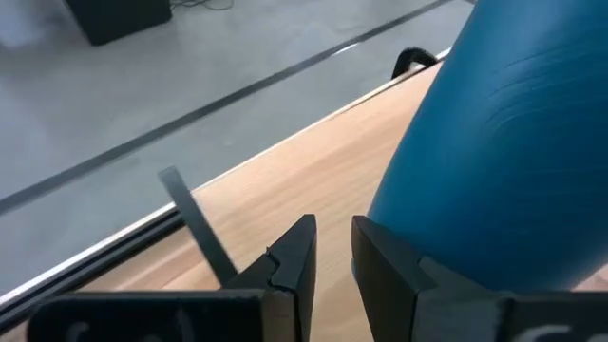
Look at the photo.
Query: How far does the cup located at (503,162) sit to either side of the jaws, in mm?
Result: 39 mm to the right.
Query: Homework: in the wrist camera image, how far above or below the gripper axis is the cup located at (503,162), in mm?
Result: 32 mm up.
